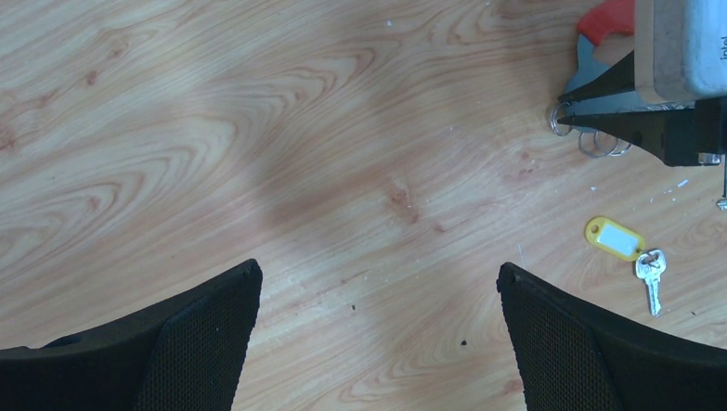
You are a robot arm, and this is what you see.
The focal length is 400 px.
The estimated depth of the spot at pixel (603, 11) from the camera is 26.0 cm.
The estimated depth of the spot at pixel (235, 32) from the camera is 25.1 cm.
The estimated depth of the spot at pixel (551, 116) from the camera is 27.1 cm.
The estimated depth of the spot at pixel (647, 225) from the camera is 28.9 cm.
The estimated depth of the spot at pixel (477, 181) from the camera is 27.6 cm.
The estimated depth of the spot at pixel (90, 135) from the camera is 25.6 cm.
